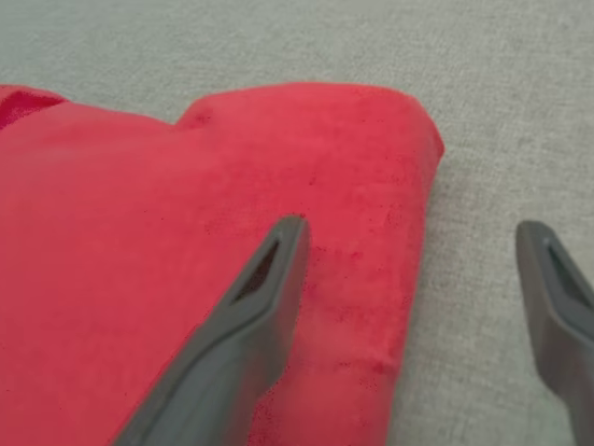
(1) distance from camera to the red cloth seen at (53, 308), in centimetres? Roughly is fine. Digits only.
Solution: 12
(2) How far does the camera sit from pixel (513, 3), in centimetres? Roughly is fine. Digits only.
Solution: 22
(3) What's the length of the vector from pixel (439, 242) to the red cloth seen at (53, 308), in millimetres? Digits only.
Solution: 92
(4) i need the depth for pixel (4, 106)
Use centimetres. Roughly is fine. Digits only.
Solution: 22
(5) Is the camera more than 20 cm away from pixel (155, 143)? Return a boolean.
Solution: false
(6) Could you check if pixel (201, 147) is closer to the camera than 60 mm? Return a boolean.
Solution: false
